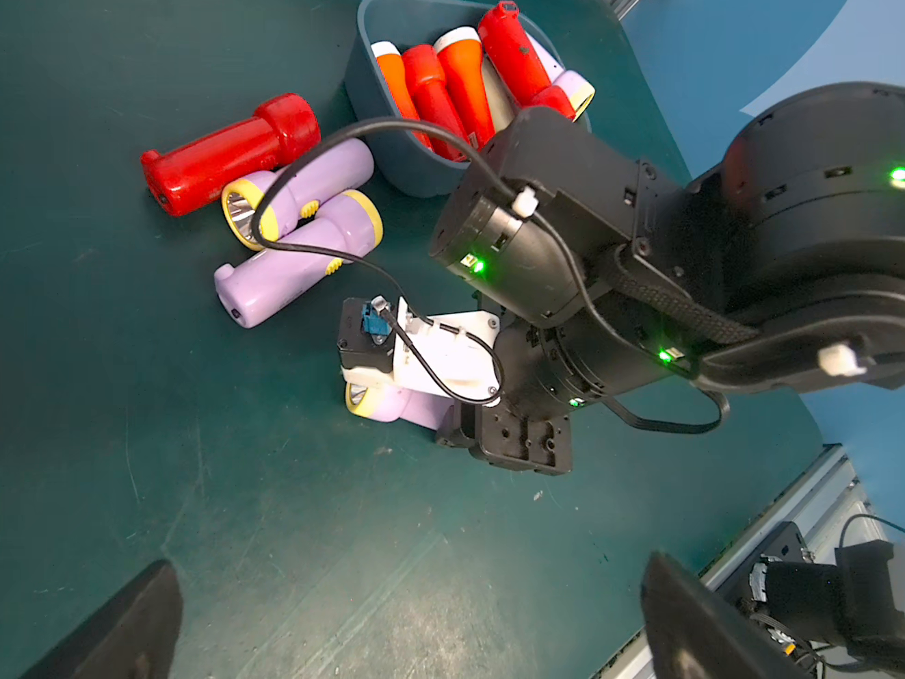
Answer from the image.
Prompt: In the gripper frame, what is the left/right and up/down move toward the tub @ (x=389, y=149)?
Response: Shift it 1.9 cm to the left and 1.2 cm up.

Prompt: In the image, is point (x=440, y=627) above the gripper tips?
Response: No.

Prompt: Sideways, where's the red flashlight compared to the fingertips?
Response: Roughly 12.1 cm to the left for the red flashlight.

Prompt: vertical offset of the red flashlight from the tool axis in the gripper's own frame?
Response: 2.4 cm up.

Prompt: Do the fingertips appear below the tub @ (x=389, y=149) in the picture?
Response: Yes.

